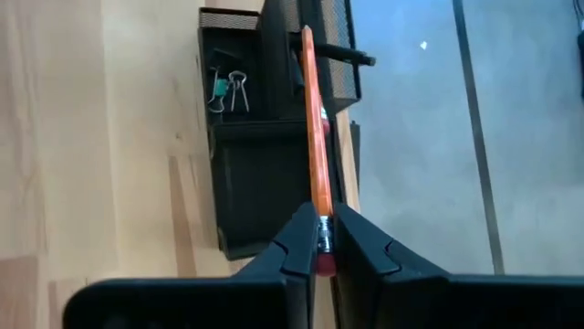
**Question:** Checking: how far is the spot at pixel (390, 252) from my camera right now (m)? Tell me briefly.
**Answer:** In camera coordinates, the spot at pixel (390, 252) has a depth of 0.07 meters.

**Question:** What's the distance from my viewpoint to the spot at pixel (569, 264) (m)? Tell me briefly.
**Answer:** The distance from the camera to the spot at pixel (569, 264) is 1.72 meters.

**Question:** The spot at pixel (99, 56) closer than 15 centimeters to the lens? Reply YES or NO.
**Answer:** NO.

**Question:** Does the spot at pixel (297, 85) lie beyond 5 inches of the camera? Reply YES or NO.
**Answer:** YES.

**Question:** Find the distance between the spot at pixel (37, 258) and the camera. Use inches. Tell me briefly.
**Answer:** The spot at pixel (37, 258) has a depth from the camera of 9 inches.

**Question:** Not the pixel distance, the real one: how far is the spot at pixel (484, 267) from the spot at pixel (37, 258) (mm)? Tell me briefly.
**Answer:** The distance from the spot at pixel (484, 267) to the spot at pixel (37, 258) is 1774 millimeters.

